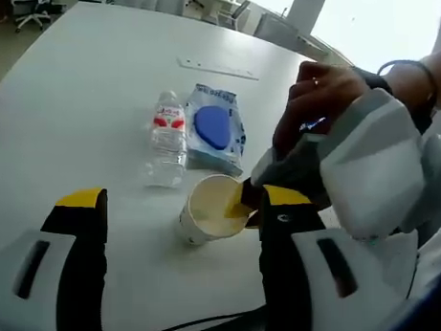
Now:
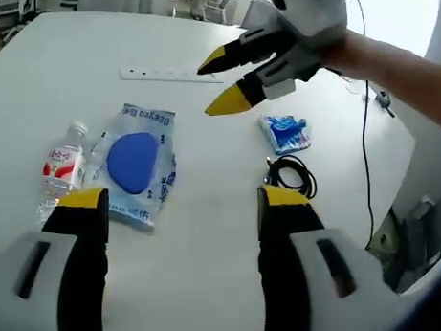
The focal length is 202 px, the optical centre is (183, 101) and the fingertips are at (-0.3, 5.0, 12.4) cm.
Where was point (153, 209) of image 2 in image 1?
[237, 159]
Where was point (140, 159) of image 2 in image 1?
[218, 124]
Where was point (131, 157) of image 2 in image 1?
[212, 122]
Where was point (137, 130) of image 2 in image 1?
[211, 104]
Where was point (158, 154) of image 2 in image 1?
[230, 122]
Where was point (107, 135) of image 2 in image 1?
[190, 105]
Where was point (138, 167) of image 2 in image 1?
[219, 130]
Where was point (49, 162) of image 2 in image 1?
[159, 116]
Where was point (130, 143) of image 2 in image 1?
[209, 113]
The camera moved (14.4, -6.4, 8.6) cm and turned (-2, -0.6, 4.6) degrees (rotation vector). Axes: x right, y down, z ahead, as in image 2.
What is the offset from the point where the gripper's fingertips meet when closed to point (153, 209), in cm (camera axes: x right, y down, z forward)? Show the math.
In image 1: (237, 159)
Lens distortion: too large to triangulate
Depth ≈ 24.3 cm
Right of the camera ≈ -4.0 cm
Down from the camera ≈ 14.6 cm
From the fingertips = (right, down, depth) - fingertips = (-4.0, 14.6, 24.3) - (-0.3, 5.0, 12.4) = (-3.7, 9.6, 11.9) cm
If I closed now, would that point be between the fingertips? no
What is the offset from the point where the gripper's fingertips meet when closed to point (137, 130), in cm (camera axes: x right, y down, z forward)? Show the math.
In image 1: (211, 104)
Lens distortion: small
Corrected for the turn = (211, 104) rotated by (2, 0.6, -4.6) degrees = (213, 95)
Disparity in x = 213 - 137 = 76 px
Pixels from centre = 213 - 183 = 30 px
Depth = (focal length · move right - pixels from centre · move ahead) / disparity = (202 · 14.4 - 30 · 8.6) / 76 = (2908.8 - 258) / 76 = 2650.8 / 76 = 34.9 cm
Right of the camera ≈ -8.2 cm
Down from the camera ≈ 5.2 cm
From the fingertips = (right, down, depth) - fingertips = (-8.2, 5.2, 34.9) - (-0.3, 5.0, 12.4) = (-7.9, 0.2, 22.5) cm
If I closed now, would that point be between the fingertips? no
